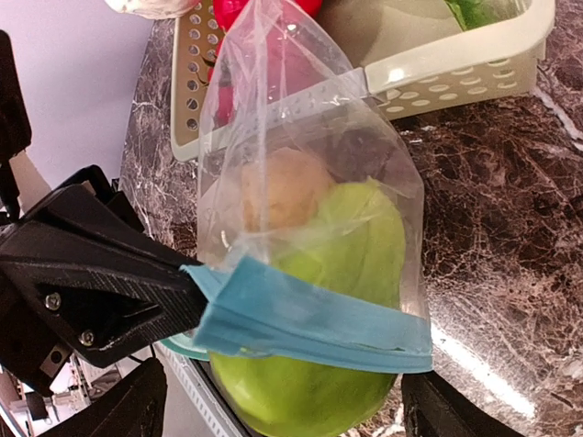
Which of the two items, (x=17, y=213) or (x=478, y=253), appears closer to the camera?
(x=17, y=213)

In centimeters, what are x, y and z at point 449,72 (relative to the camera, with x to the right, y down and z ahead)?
(4.5, -4.1, 7.5)

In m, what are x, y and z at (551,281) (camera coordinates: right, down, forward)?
(0.127, 0.030, 0.115)

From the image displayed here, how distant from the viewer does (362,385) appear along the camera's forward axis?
0.08 m

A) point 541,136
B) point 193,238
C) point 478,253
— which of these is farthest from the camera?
point 193,238

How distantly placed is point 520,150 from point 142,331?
0.18 meters

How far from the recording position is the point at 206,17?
20.4cm

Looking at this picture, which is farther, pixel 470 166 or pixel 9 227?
pixel 470 166

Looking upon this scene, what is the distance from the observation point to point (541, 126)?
0.378 ft

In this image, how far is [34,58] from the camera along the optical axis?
1.243ft

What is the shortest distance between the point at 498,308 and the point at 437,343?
4.2 cm

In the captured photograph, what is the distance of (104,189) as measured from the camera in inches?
5.55

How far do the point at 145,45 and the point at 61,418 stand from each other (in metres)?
3.65

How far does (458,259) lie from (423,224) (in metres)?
0.03

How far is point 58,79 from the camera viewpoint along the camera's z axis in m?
0.43

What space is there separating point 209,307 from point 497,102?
16.0 centimetres

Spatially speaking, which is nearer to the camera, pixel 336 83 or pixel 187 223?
pixel 336 83

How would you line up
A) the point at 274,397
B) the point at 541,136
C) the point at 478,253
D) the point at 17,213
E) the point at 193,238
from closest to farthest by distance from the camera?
the point at 274,397
the point at 17,213
the point at 541,136
the point at 478,253
the point at 193,238

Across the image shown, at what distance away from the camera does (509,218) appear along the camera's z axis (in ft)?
0.43

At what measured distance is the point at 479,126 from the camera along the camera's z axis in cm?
13.8

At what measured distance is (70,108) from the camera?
0.47 metres

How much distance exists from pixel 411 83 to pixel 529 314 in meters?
0.13

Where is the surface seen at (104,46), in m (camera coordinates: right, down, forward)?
(-0.342, -0.318, 0.447)
